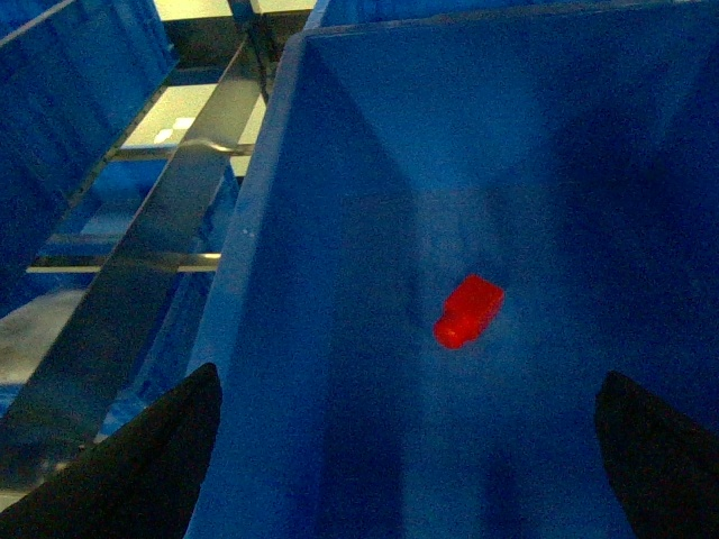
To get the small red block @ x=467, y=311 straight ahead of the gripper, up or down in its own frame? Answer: In the tool frame, pointing straight at the small red block @ x=467, y=311 requires the gripper to move down.
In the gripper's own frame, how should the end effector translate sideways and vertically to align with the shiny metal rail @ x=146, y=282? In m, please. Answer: Aligning the claw with the shiny metal rail @ x=146, y=282 in the gripper's frame takes 0.237 metres to the left and 0.164 metres down.
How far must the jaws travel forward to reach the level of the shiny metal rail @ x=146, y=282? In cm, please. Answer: Close to 31.4 centimetres.
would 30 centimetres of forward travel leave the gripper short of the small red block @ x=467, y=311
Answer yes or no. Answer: No
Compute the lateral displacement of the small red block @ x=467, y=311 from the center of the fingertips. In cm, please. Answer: 6.8 centimetres to the right to line up with the small red block @ x=467, y=311.
